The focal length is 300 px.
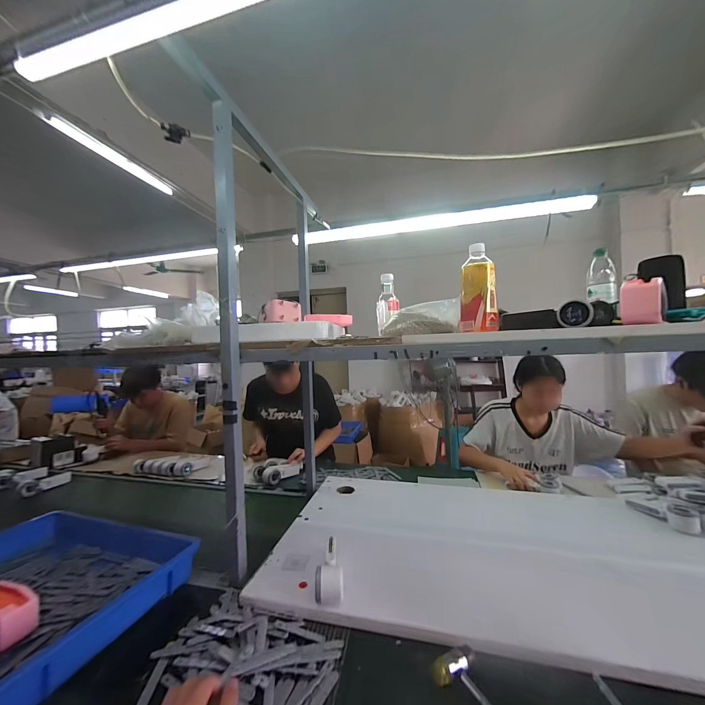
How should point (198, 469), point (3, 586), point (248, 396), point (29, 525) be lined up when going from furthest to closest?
point (248, 396)
point (198, 469)
point (29, 525)
point (3, 586)

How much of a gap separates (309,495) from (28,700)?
26.96 inches

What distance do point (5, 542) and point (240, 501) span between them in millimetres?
695

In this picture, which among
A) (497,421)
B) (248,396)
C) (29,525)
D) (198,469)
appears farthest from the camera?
(248,396)

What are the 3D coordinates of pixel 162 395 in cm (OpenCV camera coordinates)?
(-118.1, 26.5, 185.5)

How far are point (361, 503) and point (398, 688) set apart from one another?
1.628 feet

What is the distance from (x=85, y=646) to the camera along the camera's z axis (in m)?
0.500

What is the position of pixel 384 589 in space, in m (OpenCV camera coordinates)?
(0.065, 0.484, 0.608)

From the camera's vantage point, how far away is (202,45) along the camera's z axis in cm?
58.9

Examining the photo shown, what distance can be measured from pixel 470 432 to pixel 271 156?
4.222 feet

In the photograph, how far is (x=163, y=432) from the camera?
181.9cm

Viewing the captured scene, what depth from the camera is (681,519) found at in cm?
54.2

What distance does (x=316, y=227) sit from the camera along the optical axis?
1.186 meters

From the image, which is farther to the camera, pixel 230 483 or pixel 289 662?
pixel 230 483

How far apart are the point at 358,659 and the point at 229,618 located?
25.2 cm

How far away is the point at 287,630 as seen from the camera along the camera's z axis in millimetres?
534

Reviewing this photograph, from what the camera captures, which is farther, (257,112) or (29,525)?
(29,525)

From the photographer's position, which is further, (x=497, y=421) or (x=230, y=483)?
(x=497, y=421)

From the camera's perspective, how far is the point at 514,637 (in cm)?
51.7

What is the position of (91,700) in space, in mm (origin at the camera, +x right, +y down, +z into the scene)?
(-396, 529, 453)

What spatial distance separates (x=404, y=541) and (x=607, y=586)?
1.310ft

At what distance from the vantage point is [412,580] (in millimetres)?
635

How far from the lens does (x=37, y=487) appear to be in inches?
49.94
